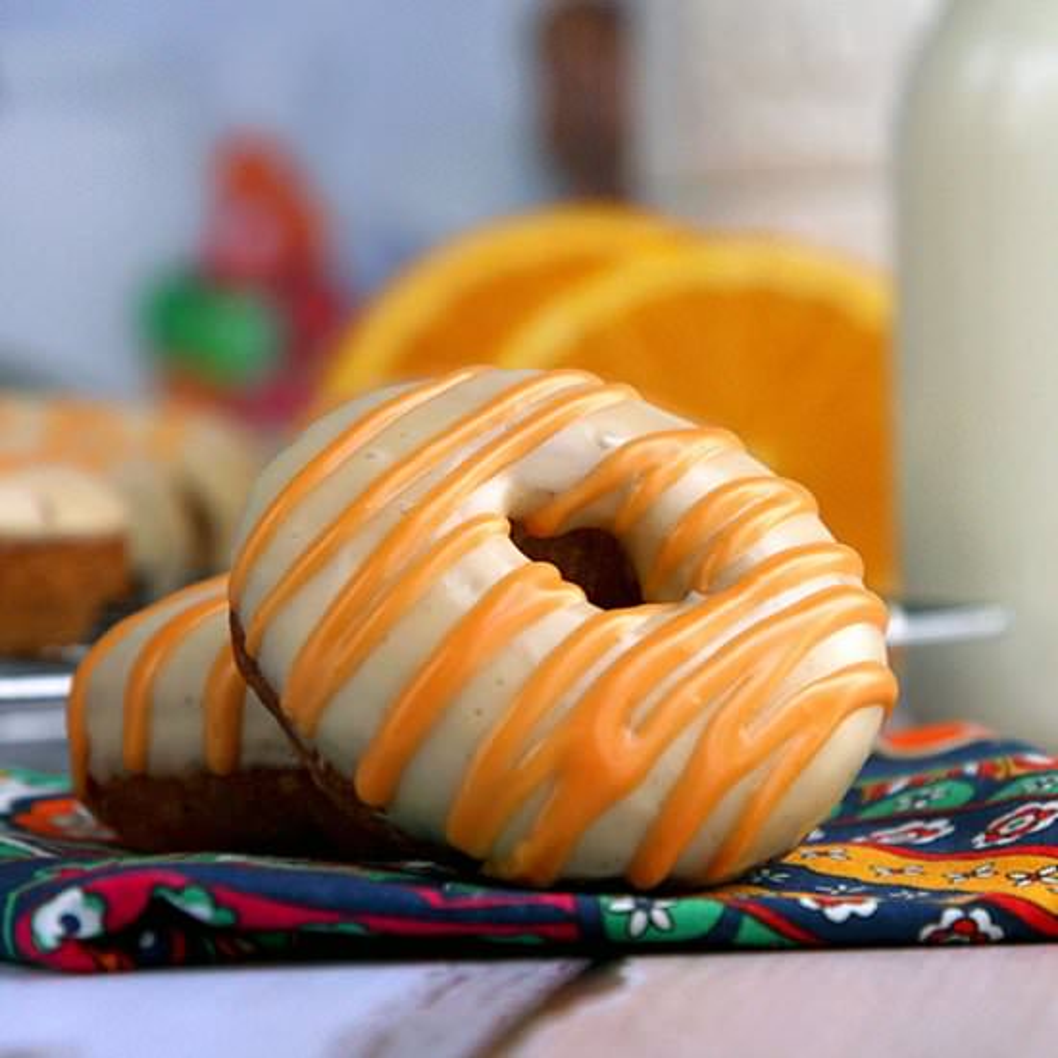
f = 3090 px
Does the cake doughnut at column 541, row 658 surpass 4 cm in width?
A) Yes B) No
A) Yes
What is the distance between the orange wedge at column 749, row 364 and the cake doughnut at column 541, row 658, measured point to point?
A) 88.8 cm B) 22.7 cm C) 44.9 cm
B) 22.7 cm
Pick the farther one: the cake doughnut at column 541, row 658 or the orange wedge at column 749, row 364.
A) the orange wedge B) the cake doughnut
A) the orange wedge
